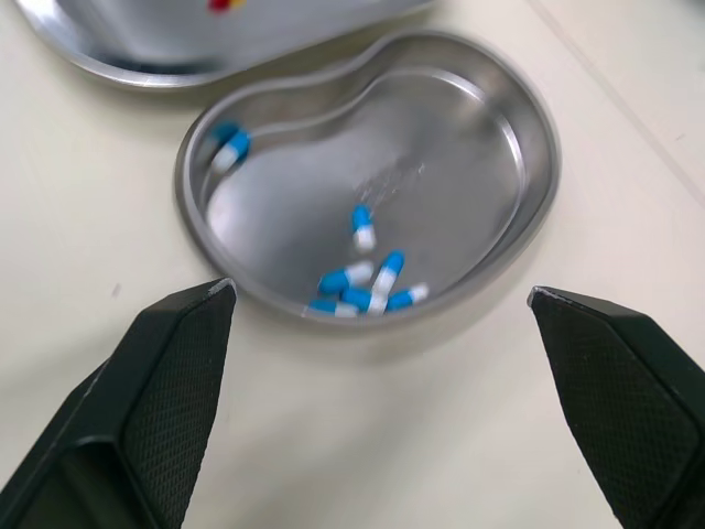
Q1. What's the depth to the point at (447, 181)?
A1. It's roughly 20.8 centimeters from the lens.

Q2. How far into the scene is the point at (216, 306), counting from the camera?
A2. It's roughly 8.8 centimeters from the lens.

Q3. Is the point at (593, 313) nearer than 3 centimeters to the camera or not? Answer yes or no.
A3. no

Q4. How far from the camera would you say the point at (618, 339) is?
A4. Close to 7.0 centimeters.

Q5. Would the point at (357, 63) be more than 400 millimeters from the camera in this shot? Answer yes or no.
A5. no

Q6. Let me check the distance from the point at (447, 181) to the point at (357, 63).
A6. 6.9 centimeters

